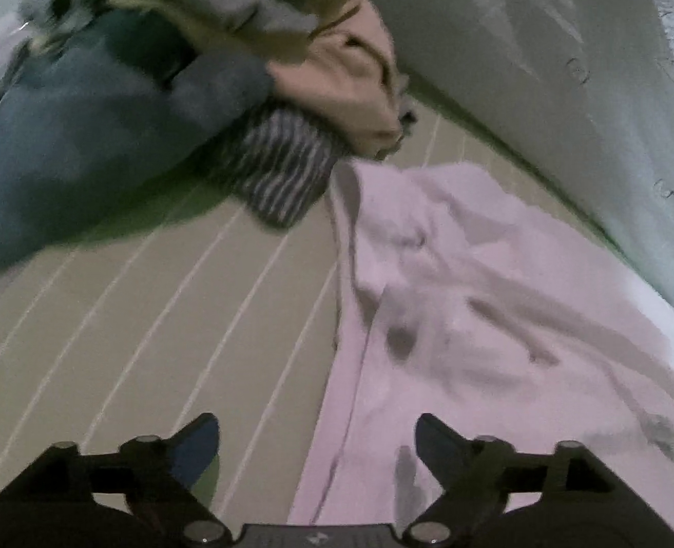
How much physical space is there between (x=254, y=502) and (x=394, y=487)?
0.08 metres

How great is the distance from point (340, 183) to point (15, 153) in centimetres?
23.3

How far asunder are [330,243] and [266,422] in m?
0.15

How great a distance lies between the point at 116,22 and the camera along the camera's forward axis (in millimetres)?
194

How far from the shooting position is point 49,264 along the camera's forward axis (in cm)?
19.4

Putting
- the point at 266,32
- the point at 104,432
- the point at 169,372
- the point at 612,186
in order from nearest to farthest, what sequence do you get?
the point at 104,432 → the point at 169,372 → the point at 266,32 → the point at 612,186

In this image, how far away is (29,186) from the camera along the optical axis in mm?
161

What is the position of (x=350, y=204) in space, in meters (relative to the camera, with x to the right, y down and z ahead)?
(0.011, -0.054, 0.291)

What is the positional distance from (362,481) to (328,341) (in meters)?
0.09

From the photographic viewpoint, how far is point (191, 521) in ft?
0.18

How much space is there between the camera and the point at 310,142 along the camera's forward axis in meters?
0.26

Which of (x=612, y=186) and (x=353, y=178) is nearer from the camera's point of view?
(x=353, y=178)

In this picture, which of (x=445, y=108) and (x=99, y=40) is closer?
(x=99, y=40)

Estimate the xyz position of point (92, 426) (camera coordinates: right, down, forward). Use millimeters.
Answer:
(-125, 75, 153)

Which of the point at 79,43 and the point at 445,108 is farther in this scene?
the point at 445,108

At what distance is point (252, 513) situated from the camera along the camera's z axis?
0.16 metres

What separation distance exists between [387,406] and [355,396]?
0.84 inches

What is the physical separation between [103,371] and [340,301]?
0.16 metres

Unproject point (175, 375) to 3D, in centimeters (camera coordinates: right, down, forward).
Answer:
(-8.8, 5.4, 18.8)

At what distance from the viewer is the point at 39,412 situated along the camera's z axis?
0.14 meters

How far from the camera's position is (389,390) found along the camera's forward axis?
8.86 inches

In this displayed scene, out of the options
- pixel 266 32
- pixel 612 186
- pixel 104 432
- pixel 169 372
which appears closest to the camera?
pixel 104 432

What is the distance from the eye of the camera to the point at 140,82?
0.669 feet
